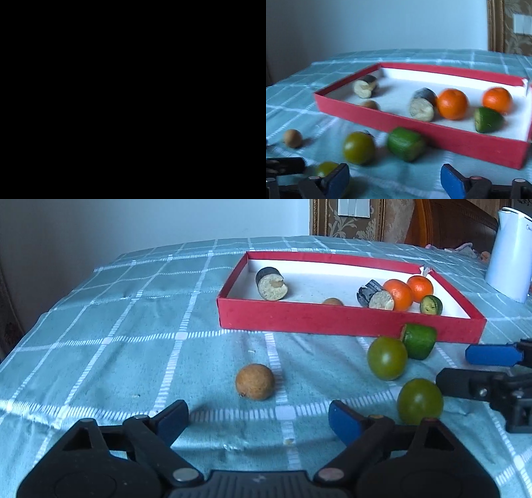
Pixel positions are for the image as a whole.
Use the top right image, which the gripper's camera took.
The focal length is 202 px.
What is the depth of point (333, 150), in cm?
23.9
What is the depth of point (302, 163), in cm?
19.6
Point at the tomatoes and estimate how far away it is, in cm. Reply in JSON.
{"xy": [358, 146], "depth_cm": 19.9}
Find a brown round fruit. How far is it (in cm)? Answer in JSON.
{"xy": [292, 138], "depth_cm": 24.1}
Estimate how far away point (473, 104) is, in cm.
29.5
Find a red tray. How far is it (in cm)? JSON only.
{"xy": [386, 119], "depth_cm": 23.8}
